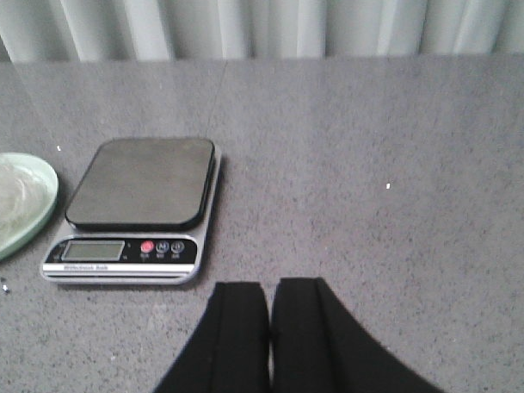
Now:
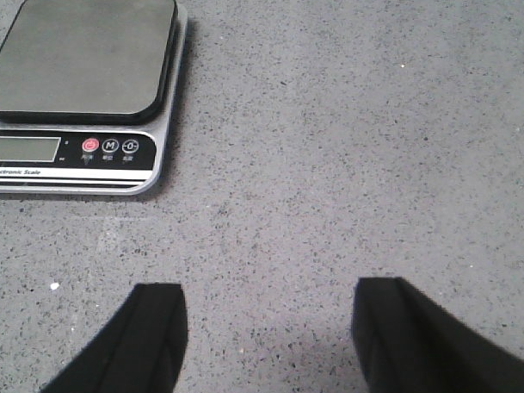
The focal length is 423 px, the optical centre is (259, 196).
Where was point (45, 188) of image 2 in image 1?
[111, 279]
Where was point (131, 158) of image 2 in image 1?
[178, 256]
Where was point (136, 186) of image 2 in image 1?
[181, 277]
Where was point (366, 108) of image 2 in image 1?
[361, 217]
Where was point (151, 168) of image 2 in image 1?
[193, 263]
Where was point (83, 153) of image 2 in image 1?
[142, 253]
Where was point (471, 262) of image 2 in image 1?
[454, 336]
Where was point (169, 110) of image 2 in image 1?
[207, 220]
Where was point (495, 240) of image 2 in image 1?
[473, 318]
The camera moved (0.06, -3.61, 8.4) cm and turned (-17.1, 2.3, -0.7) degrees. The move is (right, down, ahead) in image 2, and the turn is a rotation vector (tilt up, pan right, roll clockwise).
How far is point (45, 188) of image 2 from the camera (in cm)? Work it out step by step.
In image 1: (111, 279)
Lens distortion: small
Corrected for the turn = (111, 279) rotated by (17.1, -2.3, 0.7) degrees = (93, 150)
Shift in x = 93 − 45 = 48 px
Pixels from centre = 93 − 259 = -166 px
Depth = (focal length × move right − pixels from centre × move ahead) ÷ shift = (423 × 0.06 − (-166) × 8.4) ÷ 48 = (25.38 − (-1394.4)) ÷ 48 = 1419.78 ÷ 48 = 29.6 cm
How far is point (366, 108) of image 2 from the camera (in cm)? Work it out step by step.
In image 1: (361, 217)
Lens distortion: small
Corrected for the turn = (361, 217) rotated by (17.1, -2.3, 0.7) degrees = (346, 90)
Shift in x = 346 − 366 = -20 px
Pixels from centre = 346 − 259 = 87 px
Depth = (focal length × move right − pixels from centre × move ahead) ÷ shift = (423 × 0.06 − 87 × 8.4) ÷ (-20) = (25.38 − 730.8) ÷ (-20) = -705.42 ÷ (-20) = 35.3 cm
